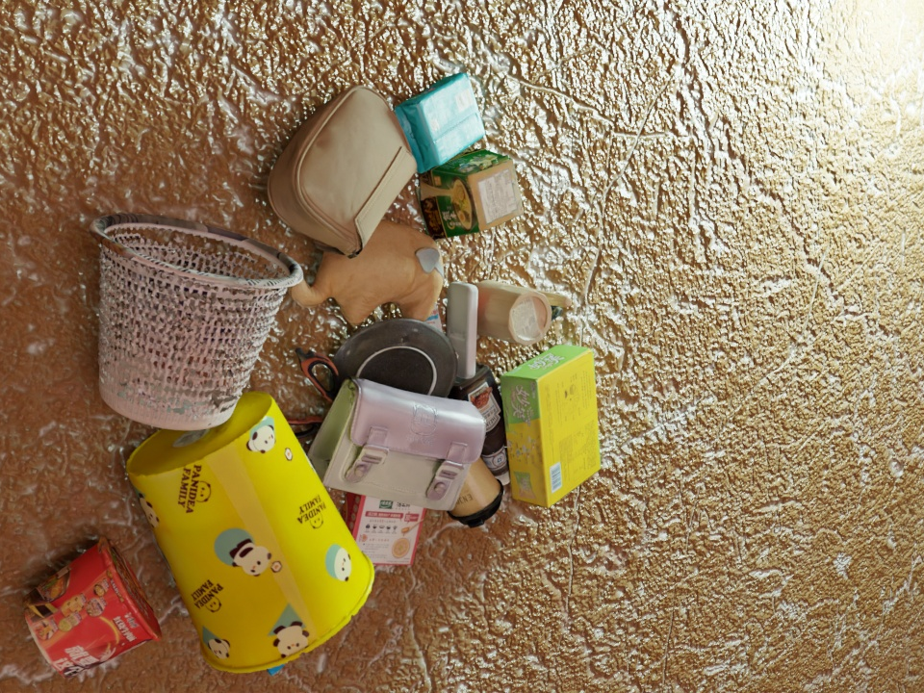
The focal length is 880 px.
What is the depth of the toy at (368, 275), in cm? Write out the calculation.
Edge pixels: (291, 289), (442, 288)
Actual span ≈ 19.5 cm
Span in the image = √((442 − 291)² + (289 − 288)²) = 151 px
Distance = focal length × actual span / span in the image = 880 × 19.5 / 151 = 113.6 cm
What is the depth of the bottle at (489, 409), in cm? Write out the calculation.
Edge pixels: (456, 379), (509, 483)
Actual span ≈ 17.5 cm
Span in the image = √((509 − 456)² + (483 − 379)²) = 117 px
Distance = focal length × actual span / span in the image = 880 × 17.5 / 117 = 131.6 cm
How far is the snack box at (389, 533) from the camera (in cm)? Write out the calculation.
Edge pixels: (343, 515), (420, 531)
Actual span ≈ 11.1 cm
Span in the image = √((420 − 343)² + (531 − 515)²) = 79 px
Distance = focal length × actual span / span in the image = 880 × 11.1 / 79 = 123.6 cm
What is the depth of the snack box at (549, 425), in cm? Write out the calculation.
Edge pixels: (545, 351), (556, 502)
Actual span ≈ 23.3 cm
Span in the image = √((556 − 545)² + (502 − 351)²) = 151 px
Distance = focal length × actual span / span in the image = 880 × 23.3 / 151 = 135.8 cm
